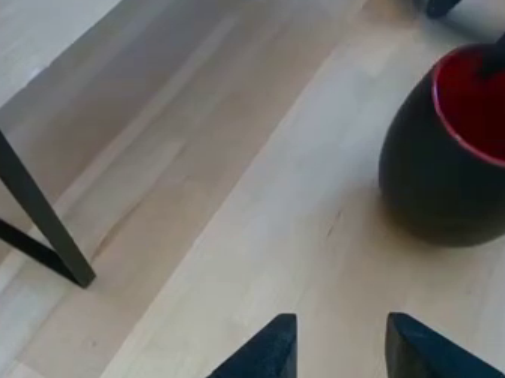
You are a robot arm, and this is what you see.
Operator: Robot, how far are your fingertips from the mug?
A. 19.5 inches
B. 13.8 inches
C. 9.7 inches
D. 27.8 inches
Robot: C
